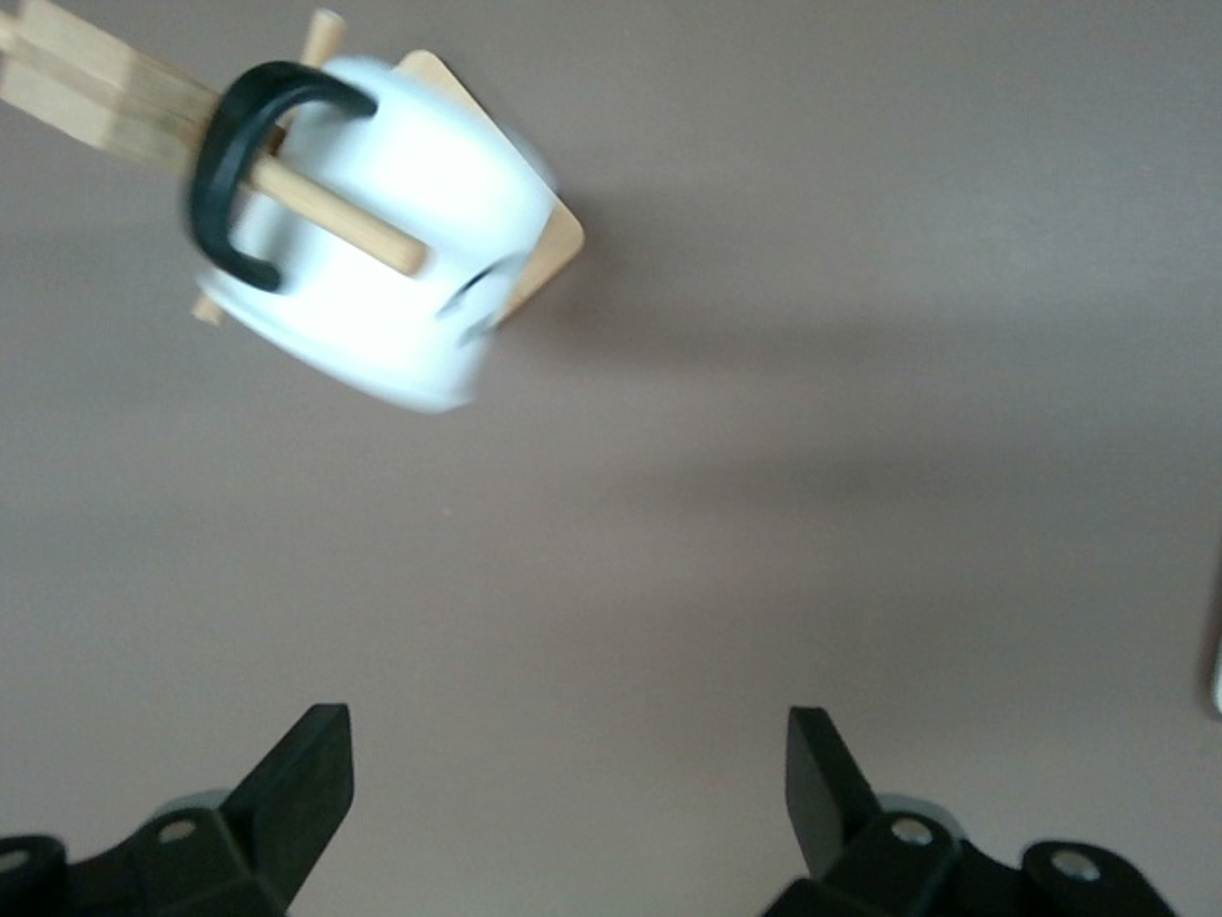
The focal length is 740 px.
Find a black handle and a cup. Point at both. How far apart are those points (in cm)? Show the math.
Black handle: pixel (273, 86), depth: about 18.8 cm
Cup: pixel (375, 134), depth: about 20.8 cm
Difference in the image plane: about 2.0 cm
Depth difference = 20.8 - 18.8 = 2.0 cm
Distance = sqrt(difference in the image plane^2 + depth difference^2) = sqrt(2.0^2 + 2.0^2) = 2.8 cm
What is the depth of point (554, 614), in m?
0.557
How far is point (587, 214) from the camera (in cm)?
49.7
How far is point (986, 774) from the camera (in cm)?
58.9
